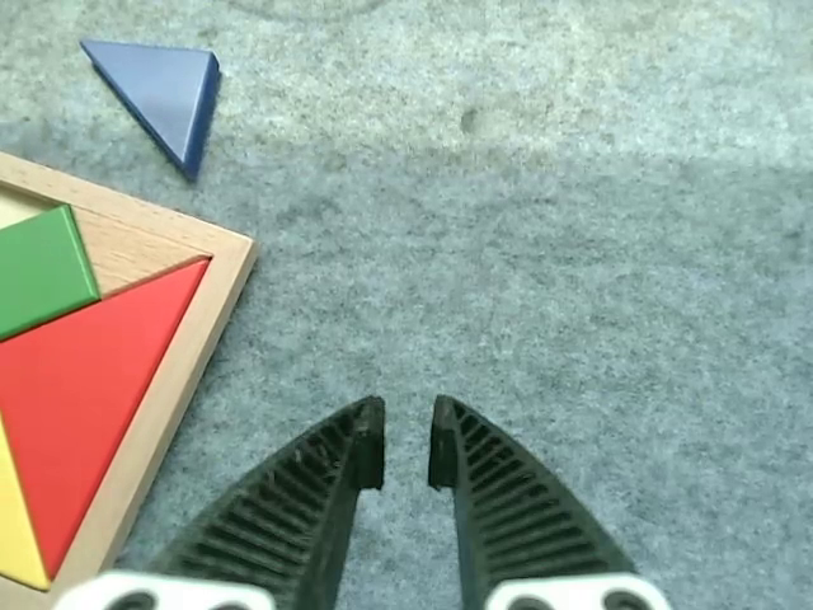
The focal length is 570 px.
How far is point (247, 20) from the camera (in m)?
0.216
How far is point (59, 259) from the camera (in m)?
0.173
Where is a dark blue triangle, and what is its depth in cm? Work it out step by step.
Position in the image: (163, 87)
Opposite edges: (132, 115), (209, 51)
Apparent size = sqrt((209 - 132)^2 + (115 - 51)^2) = 100 px
Actual size: about 3.4 cm
Distance from the camera = focal length * actual size / apparent size = 570 * 3.4 / 100 = 19.4 cm
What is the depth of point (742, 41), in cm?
22.1
